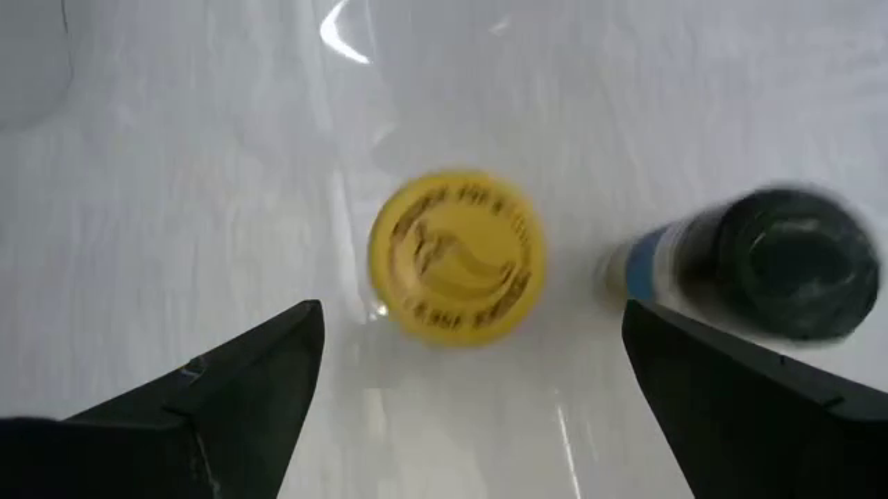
If you cut the photo vertically between the yellow-lid spice jar at column 457, row 257 and the black-lid jar at column 790, row 268, would the black-lid jar at column 790, row 268 be on the left-hand piece?
no
Would moving the yellow-lid spice jar at column 457, row 257 rightward in the camera view bring it horizontally closer to the black-lid jar at column 790, row 268?
yes
